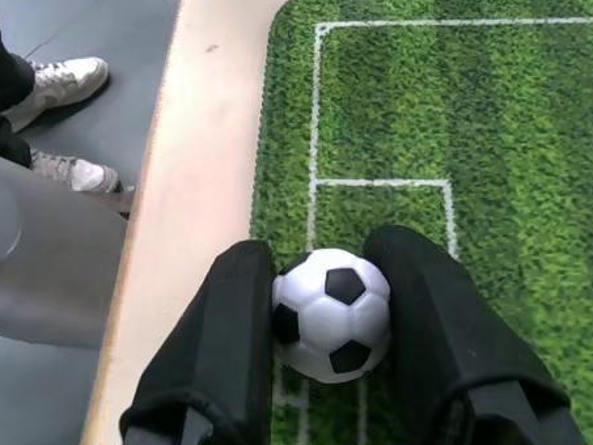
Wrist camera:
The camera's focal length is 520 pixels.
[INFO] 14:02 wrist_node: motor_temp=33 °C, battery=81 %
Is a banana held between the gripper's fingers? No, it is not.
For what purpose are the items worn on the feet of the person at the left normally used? Shoes are normally used to protect and support the feet while walking or standing.
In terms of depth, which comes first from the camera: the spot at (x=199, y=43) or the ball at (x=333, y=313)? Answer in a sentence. Measured from the camera, the closer of the spot at (x=199, y=43) and the ball at (x=333, y=313) is the ball at (x=333, y=313).
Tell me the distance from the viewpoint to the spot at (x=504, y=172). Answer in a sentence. Along the camera's viewing axis, the spot at (x=504, y=172) is 11.3 centimeters out.
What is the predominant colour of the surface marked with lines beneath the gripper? The surface is predominantly green.
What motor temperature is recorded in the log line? 33 °C
